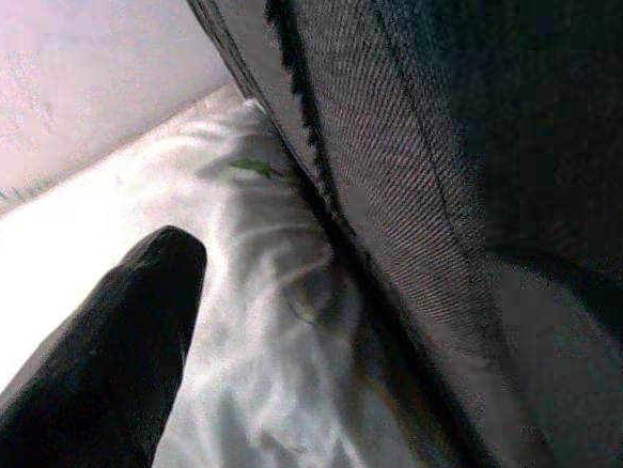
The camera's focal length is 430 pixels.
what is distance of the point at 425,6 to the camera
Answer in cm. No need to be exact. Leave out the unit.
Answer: 6
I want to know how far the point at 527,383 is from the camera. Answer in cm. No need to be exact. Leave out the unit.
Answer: 9
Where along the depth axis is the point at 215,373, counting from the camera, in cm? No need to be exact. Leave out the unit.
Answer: 24
